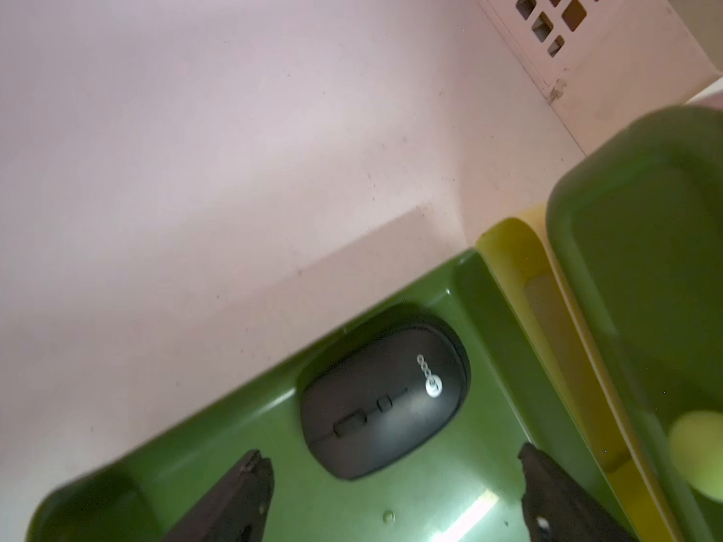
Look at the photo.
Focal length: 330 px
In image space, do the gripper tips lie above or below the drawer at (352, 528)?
The gripper tips appear above the drawer at (352, 528) in the frame.
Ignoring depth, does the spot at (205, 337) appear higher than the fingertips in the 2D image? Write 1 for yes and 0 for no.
1.
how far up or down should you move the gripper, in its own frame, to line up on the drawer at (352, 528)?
For the arm to point straight at the drawer at (352, 528), its up/down shift in gripper coordinates is 4.0 inches down.
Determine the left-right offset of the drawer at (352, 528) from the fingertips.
For the drawer at (352, 528): 0.8 inches to the left.
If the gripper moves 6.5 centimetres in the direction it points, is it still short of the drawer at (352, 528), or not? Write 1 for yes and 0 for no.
0
